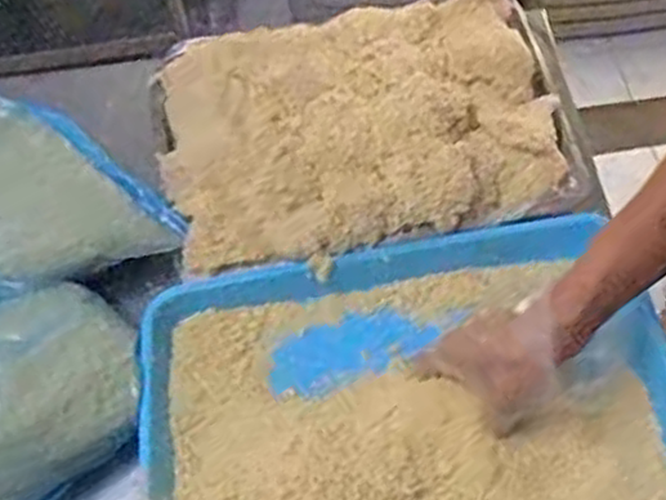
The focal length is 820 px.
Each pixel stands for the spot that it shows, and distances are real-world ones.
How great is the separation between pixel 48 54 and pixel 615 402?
1594 millimetres

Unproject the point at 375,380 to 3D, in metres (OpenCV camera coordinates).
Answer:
(0.034, 0.106, 0.658)

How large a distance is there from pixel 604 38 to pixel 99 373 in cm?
167.4

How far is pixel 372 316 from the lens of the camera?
2.306 ft

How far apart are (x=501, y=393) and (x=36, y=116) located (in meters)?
0.45

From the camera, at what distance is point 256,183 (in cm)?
70.3

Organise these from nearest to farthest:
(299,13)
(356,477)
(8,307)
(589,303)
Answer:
(589,303) → (356,477) → (8,307) → (299,13)

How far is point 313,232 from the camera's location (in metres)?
0.68

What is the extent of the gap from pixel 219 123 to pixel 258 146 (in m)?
0.05

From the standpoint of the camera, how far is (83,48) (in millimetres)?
1879

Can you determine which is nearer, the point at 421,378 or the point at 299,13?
the point at 421,378

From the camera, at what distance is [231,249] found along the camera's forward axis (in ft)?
2.27

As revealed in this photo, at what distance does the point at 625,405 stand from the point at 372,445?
198mm

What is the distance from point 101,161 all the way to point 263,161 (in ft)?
0.46

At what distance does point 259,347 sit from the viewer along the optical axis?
698 millimetres

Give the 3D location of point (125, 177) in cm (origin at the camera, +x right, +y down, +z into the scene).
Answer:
(-17.6, -6.1, 72.9)

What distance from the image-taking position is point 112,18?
1921 millimetres

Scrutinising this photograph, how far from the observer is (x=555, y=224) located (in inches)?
26.93

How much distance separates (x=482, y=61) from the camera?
2.504 ft

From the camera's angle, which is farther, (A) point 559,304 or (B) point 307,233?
(B) point 307,233

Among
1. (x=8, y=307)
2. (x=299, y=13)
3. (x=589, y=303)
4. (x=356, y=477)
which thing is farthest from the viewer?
(x=299, y=13)

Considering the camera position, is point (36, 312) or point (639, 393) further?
point (36, 312)

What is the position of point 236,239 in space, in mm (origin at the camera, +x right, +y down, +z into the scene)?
(-79, -8, 692)
